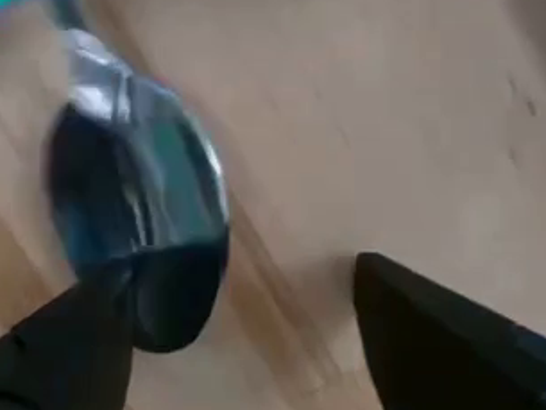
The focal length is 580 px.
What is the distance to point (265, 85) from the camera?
10.8 cm

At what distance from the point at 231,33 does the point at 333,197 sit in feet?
0.12

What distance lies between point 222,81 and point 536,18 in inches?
2.23

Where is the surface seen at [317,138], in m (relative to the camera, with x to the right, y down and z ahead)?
(0.008, -0.012, 0.110)

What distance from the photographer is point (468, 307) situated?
0.09 metres

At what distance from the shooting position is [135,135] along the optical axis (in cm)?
10.0

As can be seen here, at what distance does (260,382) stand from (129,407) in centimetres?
2.7

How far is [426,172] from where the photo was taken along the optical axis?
112 mm

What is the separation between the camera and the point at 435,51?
0.356 ft

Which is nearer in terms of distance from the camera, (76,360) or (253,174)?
(76,360)

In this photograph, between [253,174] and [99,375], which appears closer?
[99,375]

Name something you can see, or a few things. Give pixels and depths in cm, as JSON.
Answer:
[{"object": "silver spoon", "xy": [129, 199], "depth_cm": 10.1}]

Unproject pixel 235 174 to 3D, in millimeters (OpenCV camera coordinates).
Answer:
(-7, -6, 110)

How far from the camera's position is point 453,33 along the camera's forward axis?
10.8cm

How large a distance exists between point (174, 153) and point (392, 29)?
0.149 ft

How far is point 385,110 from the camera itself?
0.11 meters

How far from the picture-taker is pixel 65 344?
0.222 feet

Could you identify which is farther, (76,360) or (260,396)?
(260,396)
